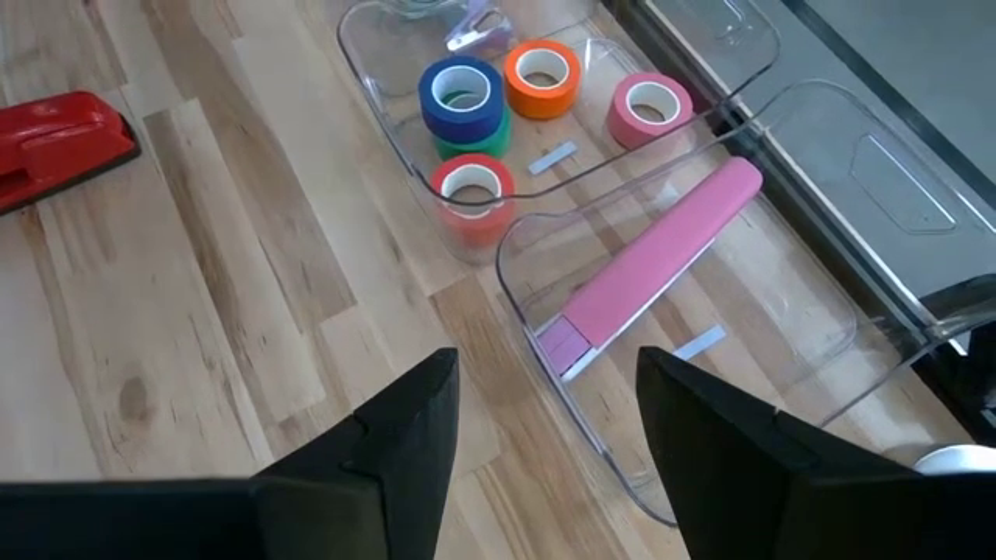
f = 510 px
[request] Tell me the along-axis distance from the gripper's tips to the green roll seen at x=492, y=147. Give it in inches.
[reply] 11.8
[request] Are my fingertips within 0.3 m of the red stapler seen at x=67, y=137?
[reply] Nope
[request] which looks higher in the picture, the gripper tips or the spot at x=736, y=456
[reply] The gripper tips
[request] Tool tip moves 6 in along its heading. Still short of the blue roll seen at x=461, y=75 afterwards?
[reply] Yep
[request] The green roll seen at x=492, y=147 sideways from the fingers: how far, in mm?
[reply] left by 20
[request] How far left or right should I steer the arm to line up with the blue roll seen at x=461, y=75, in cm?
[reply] left by 4.3
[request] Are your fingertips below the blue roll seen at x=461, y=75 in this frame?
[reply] Yep
